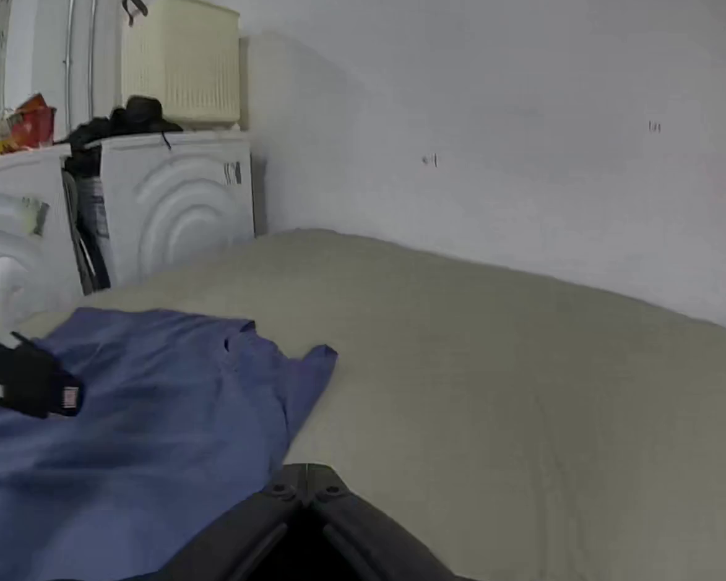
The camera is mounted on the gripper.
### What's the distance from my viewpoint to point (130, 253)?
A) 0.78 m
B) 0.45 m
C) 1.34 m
A)

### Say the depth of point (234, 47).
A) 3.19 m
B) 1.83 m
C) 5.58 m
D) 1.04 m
D)

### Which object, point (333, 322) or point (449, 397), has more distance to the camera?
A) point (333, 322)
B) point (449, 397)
A)

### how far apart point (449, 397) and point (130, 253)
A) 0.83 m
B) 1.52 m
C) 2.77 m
A)

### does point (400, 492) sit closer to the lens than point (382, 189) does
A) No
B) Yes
B)

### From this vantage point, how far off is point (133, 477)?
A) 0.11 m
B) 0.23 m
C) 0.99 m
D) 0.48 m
B)

